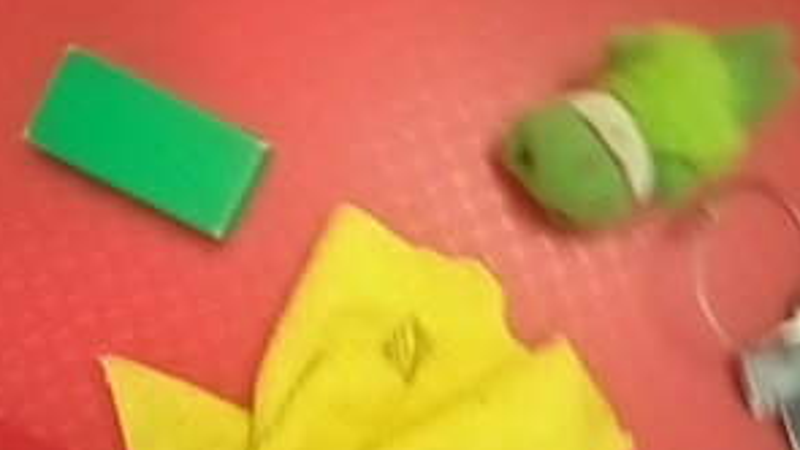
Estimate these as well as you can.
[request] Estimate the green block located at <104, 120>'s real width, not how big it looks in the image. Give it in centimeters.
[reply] 2.8 centimeters.
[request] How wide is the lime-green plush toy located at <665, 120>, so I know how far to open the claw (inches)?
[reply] 1.6 inches.
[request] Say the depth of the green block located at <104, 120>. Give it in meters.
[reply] 0.237 meters.
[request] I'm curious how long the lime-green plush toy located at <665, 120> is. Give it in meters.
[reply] 0.072 meters.
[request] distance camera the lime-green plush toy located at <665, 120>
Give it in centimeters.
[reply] 21.6 centimeters.
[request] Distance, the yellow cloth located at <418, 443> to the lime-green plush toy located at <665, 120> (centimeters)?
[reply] 10.0 centimeters.
